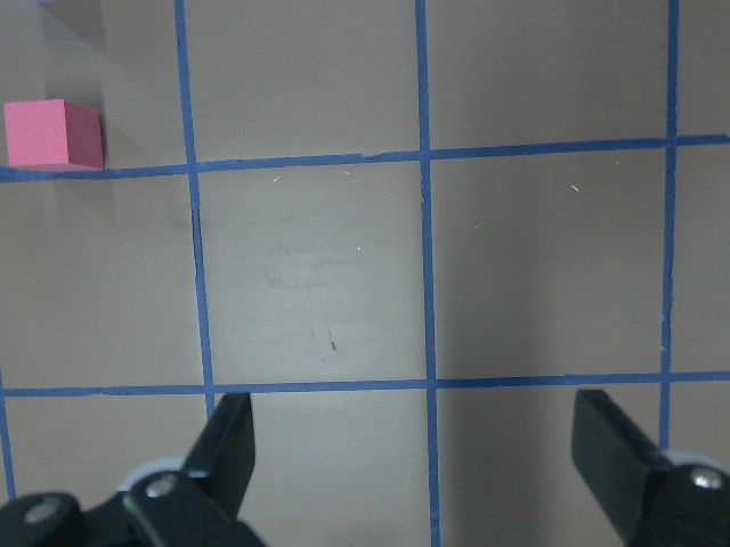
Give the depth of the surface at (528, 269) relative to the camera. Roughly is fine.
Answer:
540 millimetres
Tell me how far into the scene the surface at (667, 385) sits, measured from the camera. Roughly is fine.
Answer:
546 millimetres
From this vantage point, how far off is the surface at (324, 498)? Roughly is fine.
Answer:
581 millimetres
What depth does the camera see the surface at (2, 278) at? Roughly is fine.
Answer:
572 millimetres
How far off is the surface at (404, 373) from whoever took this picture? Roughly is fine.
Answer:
560 millimetres
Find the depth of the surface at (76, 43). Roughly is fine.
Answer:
538 millimetres
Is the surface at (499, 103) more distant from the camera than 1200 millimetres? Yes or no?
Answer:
No
